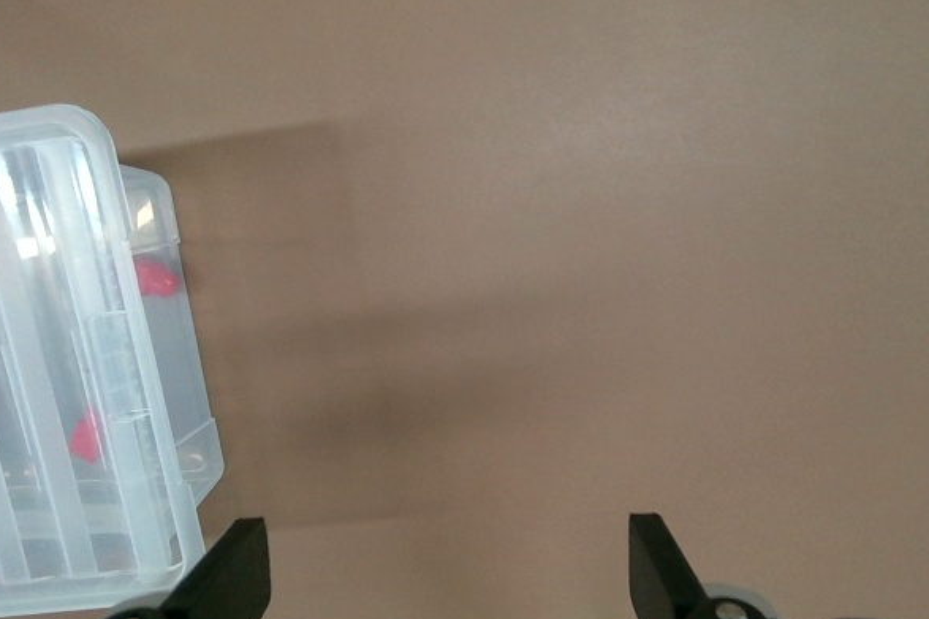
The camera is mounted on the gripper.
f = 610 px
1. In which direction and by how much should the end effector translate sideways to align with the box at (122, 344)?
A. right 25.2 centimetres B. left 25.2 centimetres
B
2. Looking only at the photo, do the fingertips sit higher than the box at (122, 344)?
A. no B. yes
A
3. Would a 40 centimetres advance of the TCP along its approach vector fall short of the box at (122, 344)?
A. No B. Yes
A
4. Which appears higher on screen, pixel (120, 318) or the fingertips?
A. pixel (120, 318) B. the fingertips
A
